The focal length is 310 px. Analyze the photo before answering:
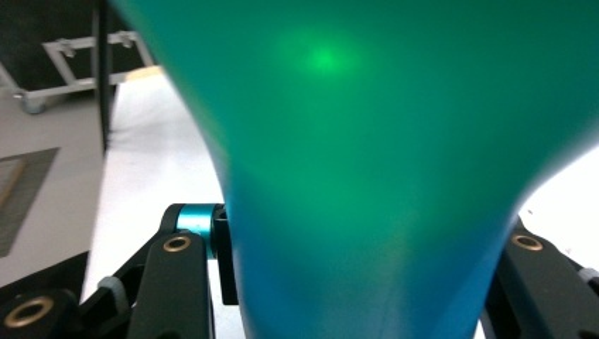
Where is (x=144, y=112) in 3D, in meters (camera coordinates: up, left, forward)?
(0.063, 0.172, 0.342)

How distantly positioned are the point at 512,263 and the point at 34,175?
1817 millimetres

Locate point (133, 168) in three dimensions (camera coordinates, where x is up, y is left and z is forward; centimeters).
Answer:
(0.0, 14.6, 27.0)

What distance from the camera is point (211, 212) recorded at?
90 mm

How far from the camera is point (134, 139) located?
0.997 feet

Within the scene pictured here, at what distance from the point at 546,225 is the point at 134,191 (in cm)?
30.3

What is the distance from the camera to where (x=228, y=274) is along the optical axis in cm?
9.0

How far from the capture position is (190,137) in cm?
30.0

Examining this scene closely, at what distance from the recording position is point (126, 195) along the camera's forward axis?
0.246 m

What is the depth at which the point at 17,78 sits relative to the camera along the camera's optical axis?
1.415 m

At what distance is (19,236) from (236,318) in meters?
1.388

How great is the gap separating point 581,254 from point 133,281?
0.241 meters

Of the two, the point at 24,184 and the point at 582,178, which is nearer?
the point at 582,178

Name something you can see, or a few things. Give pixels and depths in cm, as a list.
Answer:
- bottle (382, 141): 4.6 cm

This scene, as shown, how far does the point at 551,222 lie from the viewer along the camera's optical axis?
0.204 meters

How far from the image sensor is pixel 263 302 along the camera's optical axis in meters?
0.070

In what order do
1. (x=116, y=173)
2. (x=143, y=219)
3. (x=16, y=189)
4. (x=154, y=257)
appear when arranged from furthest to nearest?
(x=16, y=189), (x=116, y=173), (x=143, y=219), (x=154, y=257)
